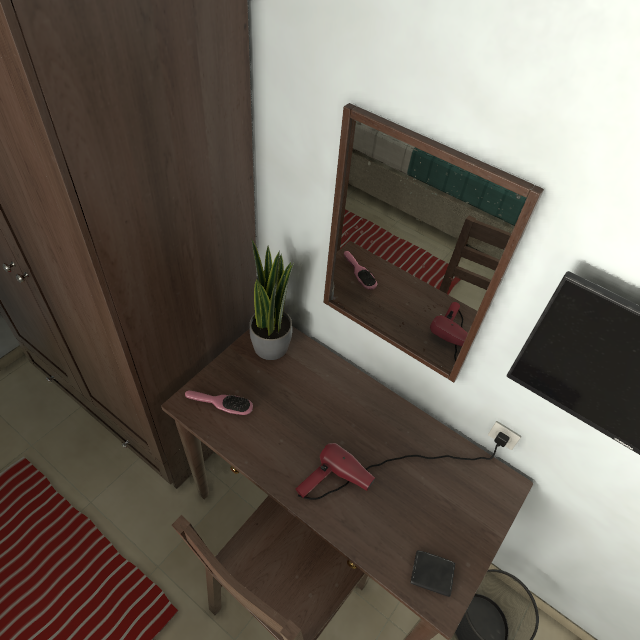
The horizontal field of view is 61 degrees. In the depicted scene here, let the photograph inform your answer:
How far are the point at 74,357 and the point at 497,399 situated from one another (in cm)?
152.9

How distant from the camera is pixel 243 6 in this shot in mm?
1299

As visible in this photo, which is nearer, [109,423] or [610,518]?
[610,518]

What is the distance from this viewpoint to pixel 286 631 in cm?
124.3

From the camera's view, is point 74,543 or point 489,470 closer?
point 489,470

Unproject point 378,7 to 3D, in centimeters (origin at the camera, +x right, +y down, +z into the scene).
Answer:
(12.0, -64.2, 111.9)

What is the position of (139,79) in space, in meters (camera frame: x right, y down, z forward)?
(-0.387, -0.515, 1.168)

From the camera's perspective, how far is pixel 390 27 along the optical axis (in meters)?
1.129

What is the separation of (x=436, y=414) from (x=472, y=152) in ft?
3.134

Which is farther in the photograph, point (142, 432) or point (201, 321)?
point (142, 432)

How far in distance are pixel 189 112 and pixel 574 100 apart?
0.859 meters

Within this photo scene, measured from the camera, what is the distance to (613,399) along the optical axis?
1.254 m

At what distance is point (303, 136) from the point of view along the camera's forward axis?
1.464 metres

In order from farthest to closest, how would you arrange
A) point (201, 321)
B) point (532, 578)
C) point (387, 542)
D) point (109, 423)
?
point (109, 423), point (532, 578), point (201, 321), point (387, 542)

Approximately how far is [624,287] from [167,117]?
1.090 meters

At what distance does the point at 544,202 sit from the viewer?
1148 millimetres

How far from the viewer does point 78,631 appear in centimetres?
202.9

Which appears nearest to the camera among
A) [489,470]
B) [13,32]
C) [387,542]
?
[13,32]

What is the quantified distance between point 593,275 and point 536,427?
0.571 metres

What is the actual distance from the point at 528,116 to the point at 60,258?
1209mm

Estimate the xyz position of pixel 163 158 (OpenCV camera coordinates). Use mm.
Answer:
(-385, -397, 1340)

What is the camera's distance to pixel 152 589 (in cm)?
213.2

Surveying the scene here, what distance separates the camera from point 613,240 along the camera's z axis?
1104 millimetres
